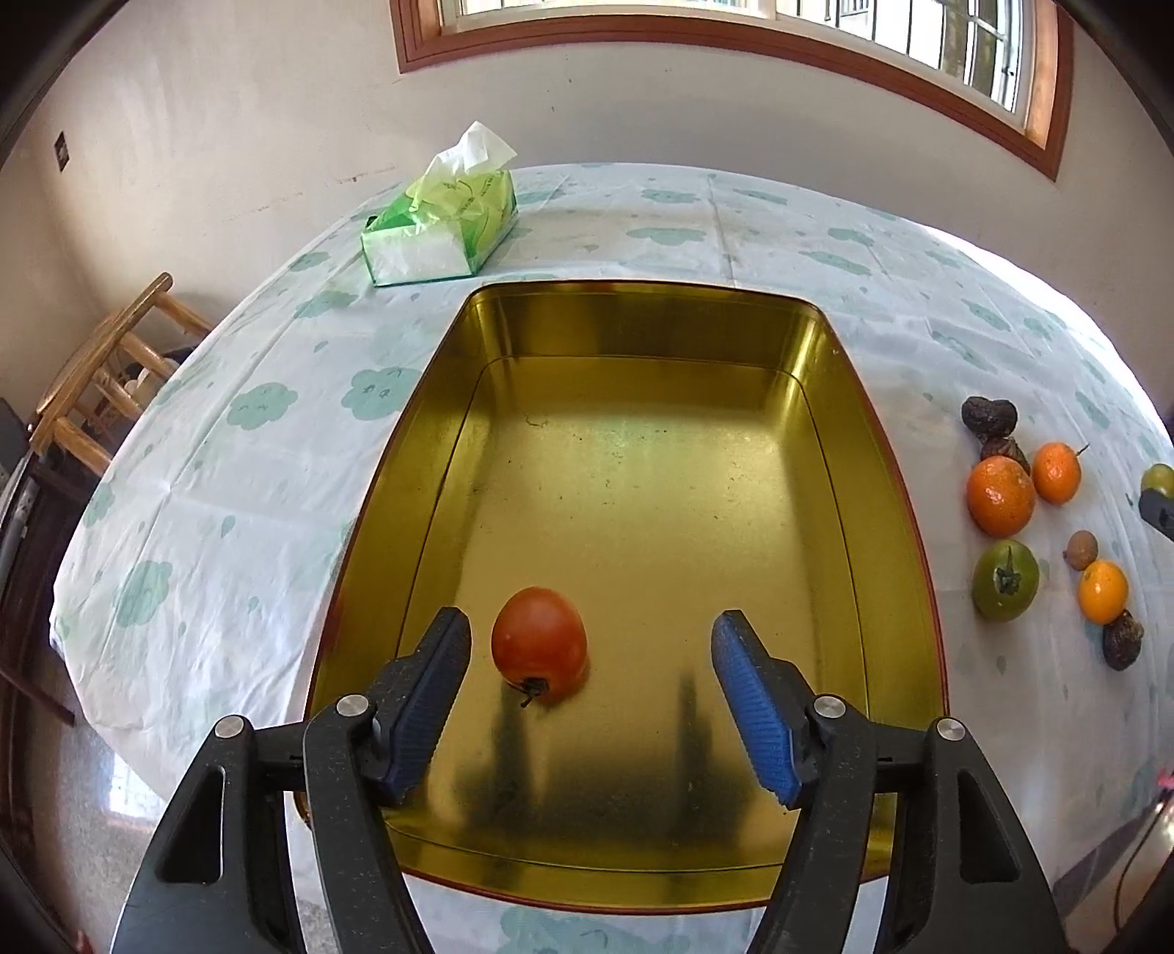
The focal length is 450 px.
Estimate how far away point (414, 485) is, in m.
0.163
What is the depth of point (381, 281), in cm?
31.0
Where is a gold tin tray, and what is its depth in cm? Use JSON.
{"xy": [874, 470], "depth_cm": 14.7}
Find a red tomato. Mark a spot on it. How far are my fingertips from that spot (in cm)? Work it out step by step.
Where the fingertips would meet: at (588, 614), depth ≈ 13.1 cm
Red tomato: at (540, 643), depth ≈ 12.7 cm
Forward = object depth - fingertip depth = 12.7 - 13.1 = -0.4 cm
Right of the fingertips ≈ -1.4 cm
Down from the fingertips ≈ 0.8 cm
Straight-line distance = √(forward² + right² + down²) = √((-0.4)² + (-1.4)² + 0.8²) = 1.7 cm
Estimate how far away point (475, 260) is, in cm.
30.1
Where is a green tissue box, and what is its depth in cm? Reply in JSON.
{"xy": [441, 221], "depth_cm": 27.1}
